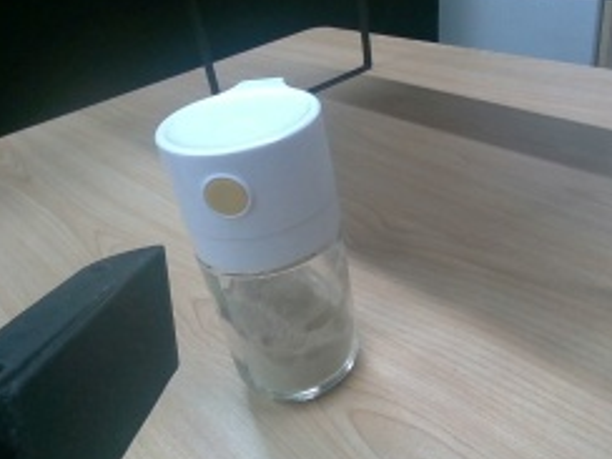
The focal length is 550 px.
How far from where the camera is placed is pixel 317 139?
8.78 inches

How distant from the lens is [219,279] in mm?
247

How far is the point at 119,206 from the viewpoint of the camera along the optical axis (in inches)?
20.01

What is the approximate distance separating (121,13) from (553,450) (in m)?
0.912

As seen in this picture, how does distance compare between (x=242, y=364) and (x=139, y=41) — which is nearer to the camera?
(x=242, y=364)

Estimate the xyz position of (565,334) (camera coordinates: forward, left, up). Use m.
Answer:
(0.289, -0.146, -0.059)

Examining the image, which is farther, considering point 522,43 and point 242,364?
point 522,43

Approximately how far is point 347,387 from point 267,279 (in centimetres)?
9.0

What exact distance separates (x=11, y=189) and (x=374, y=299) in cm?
41.9

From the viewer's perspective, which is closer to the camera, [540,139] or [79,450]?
[79,450]

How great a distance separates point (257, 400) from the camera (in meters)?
0.297

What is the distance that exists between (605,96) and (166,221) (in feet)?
1.503

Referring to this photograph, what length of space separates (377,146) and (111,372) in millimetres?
473

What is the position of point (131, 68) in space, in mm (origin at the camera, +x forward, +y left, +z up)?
(951, 284, 266)

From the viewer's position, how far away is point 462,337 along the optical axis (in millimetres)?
304

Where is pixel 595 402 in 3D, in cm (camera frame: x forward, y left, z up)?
(25.1, -14.2, -8.6)

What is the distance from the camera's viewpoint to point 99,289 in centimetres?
8.0

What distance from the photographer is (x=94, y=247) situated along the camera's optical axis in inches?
18.07

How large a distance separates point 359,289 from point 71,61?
0.737m

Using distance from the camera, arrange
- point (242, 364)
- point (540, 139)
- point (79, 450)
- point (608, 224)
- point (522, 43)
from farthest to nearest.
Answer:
point (522, 43), point (540, 139), point (608, 224), point (242, 364), point (79, 450)

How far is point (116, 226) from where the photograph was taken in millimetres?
477

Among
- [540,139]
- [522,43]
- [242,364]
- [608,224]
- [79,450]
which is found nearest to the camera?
[79,450]

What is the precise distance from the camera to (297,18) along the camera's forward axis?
1.087 m
